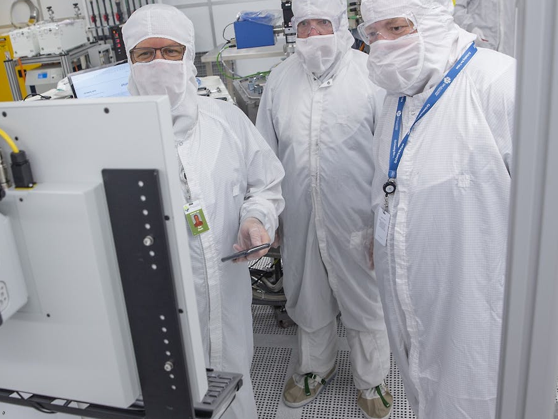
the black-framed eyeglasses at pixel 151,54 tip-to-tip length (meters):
0.14
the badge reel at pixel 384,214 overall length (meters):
0.16
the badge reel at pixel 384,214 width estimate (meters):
0.03
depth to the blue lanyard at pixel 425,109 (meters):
1.52
